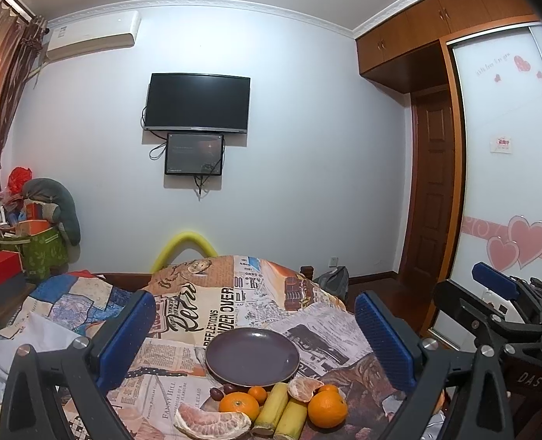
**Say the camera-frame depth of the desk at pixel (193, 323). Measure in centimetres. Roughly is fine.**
approx. 57 centimetres

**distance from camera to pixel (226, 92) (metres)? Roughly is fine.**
approx. 1.51 metres

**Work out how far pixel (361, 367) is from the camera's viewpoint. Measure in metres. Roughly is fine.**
approx. 0.43 metres

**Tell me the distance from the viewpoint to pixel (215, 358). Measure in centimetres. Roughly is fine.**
approx. 42 centimetres

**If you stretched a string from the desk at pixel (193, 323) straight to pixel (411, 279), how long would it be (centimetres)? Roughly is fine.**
approx. 233 centimetres

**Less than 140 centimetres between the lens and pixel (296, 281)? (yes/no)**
yes

